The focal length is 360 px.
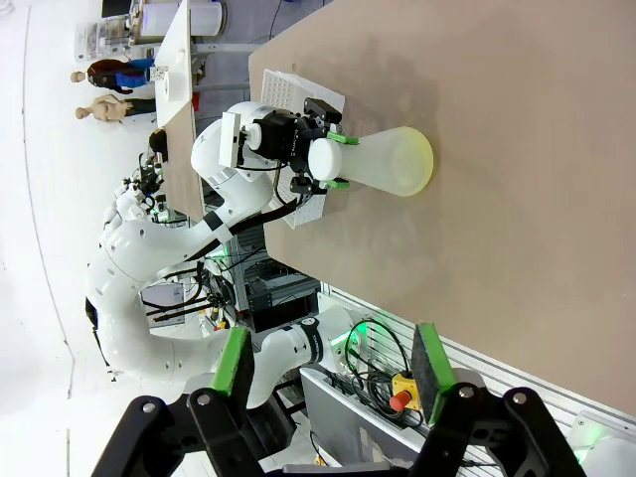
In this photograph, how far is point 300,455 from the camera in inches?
100.09

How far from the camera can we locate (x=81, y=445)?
2708 mm

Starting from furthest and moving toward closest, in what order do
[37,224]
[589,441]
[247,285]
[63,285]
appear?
1. [63,285]
2. [37,224]
3. [247,285]
4. [589,441]

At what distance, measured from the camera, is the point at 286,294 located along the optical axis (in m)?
2.26

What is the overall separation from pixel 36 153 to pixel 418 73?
4.72 metres

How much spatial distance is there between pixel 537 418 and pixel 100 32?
15.834ft

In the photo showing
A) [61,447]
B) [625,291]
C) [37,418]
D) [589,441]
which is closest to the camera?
[625,291]

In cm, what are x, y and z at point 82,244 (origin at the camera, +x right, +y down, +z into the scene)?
(-309.6, 2.1, 402.5)

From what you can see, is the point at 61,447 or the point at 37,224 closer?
the point at 61,447

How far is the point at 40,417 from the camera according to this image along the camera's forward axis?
2909mm

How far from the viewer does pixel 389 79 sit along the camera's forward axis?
0.53 meters

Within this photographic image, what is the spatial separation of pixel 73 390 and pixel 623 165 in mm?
5085

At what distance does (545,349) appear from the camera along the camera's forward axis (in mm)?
389

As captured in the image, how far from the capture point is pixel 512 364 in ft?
1.43

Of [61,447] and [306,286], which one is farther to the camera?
[61,447]

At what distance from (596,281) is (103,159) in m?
4.91

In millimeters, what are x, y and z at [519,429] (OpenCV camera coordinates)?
(56, 52, 80)

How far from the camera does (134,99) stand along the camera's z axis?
153.86 inches

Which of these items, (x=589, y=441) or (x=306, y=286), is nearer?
(x=589, y=441)

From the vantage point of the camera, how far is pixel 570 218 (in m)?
0.34

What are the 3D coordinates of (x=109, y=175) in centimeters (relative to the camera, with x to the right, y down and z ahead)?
(-271.3, -88.1, 407.6)

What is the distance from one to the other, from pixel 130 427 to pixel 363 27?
0.64 meters

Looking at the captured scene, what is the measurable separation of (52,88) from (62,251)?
2.10 meters
